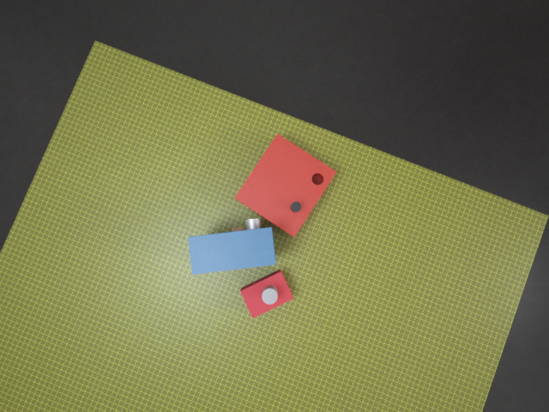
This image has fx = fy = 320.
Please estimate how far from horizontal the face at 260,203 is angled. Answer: 0 degrees
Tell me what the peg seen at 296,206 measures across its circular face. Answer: 1.9 centimetres
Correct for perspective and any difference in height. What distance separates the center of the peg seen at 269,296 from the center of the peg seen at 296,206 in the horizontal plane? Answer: 16.1 centimetres
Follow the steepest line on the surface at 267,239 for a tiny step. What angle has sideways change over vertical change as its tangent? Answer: 90 degrees
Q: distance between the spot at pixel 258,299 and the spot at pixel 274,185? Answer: 20.9 centimetres
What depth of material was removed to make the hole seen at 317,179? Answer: 3.2 centimetres
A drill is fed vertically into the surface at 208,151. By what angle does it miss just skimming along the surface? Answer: 90 degrees
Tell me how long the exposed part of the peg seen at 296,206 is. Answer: 1.7 centimetres
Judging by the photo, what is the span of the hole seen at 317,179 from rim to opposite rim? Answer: 2.2 centimetres
